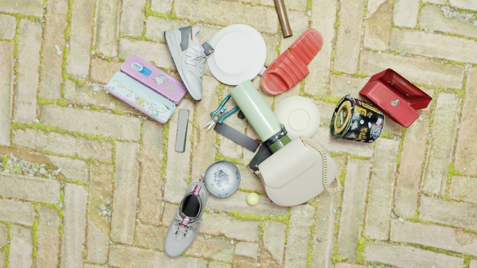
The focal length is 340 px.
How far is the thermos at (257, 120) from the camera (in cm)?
100.7
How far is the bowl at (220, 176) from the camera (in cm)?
106.6
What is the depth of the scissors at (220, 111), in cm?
106.8
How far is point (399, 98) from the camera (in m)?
0.947
